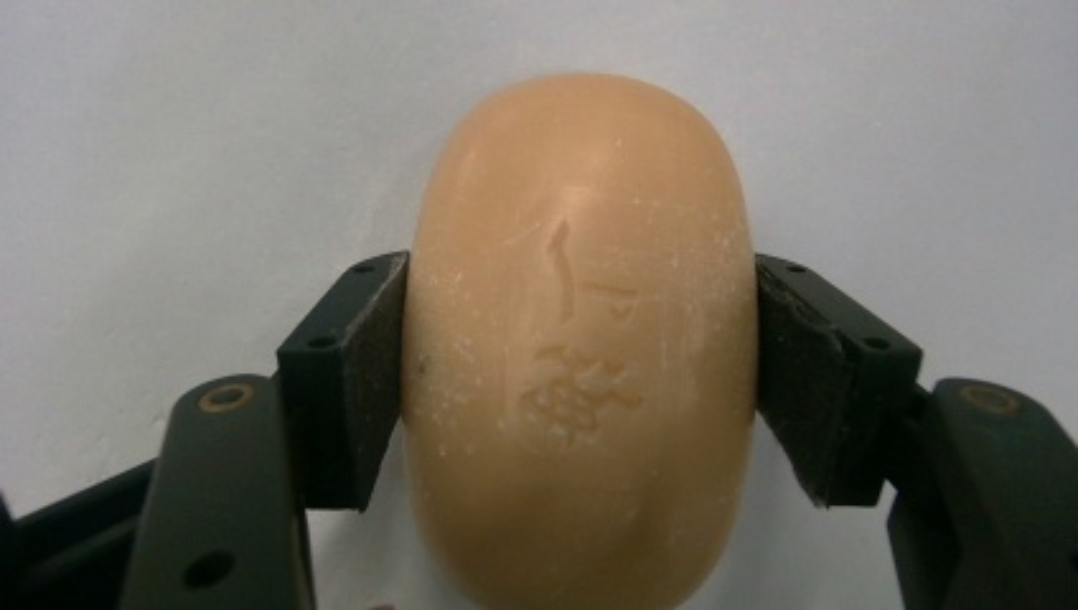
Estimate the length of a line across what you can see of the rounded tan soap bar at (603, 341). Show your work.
Actual size: about 5.8 cm
Edge pixels: (405, 341), (756, 341)
Size in the image = 756 - 405 = 351 px
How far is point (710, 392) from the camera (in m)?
0.083
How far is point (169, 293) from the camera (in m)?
0.112
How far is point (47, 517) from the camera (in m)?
0.062
